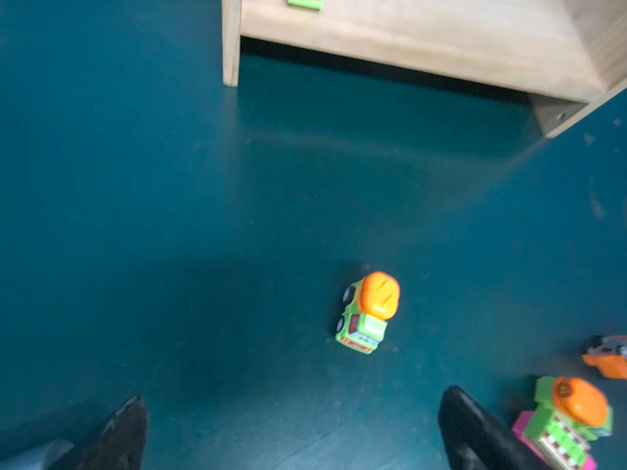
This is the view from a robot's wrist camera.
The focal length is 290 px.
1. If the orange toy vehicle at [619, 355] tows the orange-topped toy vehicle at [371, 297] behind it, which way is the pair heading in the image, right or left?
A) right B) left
A
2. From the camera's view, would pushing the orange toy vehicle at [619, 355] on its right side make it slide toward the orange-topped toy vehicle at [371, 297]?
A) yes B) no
A
